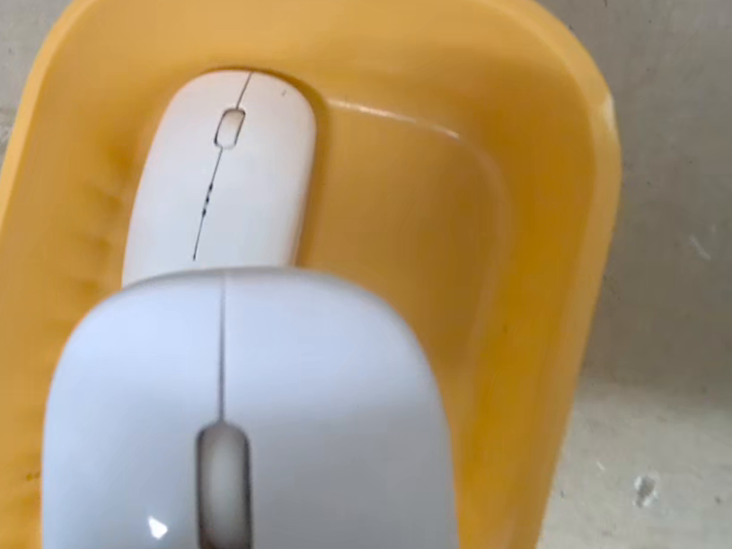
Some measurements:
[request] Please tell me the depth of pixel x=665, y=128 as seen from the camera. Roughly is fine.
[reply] 22 cm
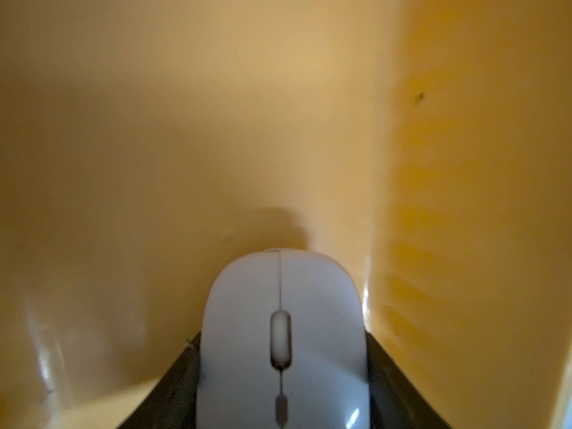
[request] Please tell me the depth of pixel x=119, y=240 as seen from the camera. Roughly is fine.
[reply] 8 cm
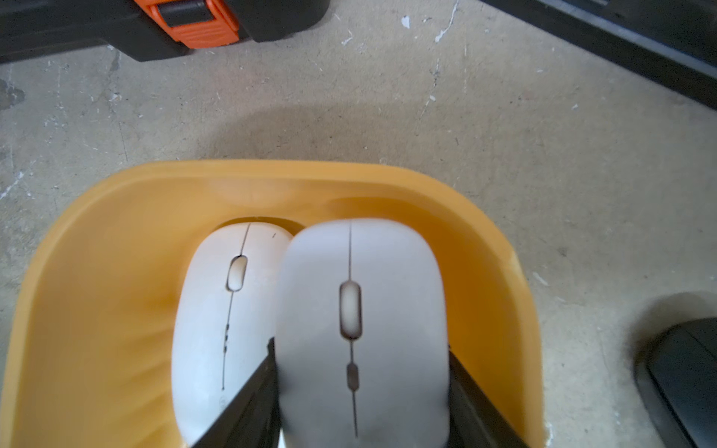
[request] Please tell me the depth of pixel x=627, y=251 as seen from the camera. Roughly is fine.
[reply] 13 cm
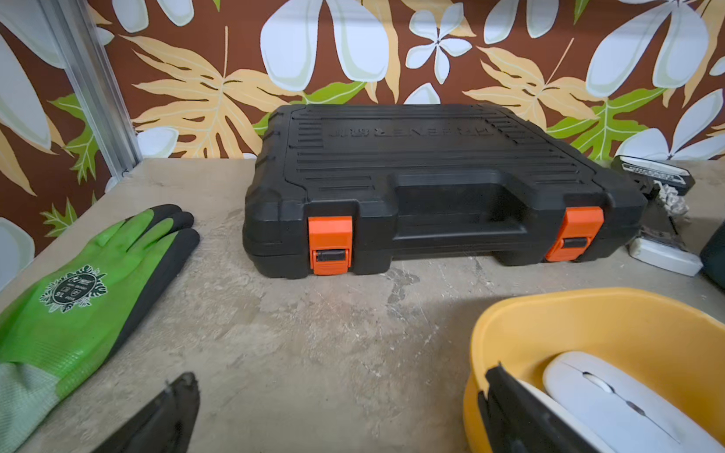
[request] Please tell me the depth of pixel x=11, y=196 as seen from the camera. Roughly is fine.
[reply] 30 cm
